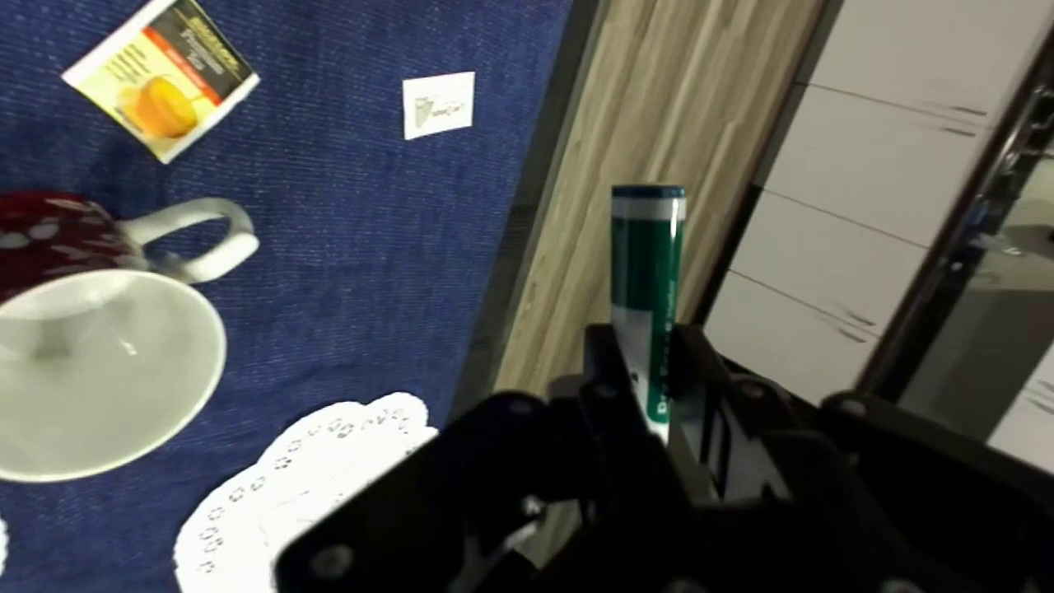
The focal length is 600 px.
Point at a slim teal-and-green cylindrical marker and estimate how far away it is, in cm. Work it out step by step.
Pixel: (645, 204)
Opposite edges: (612, 312), (675, 313)
Size in the image = √((675 - 612)² + (313 - 312)²) = 63 px
Actual size ≈ 1.6 cm
Depth = focal length · actual size / size in the image = 600 · 1.6 / 63 = 15.2 cm
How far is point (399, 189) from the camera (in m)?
0.43
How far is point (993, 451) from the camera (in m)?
0.11
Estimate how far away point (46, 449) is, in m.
0.25
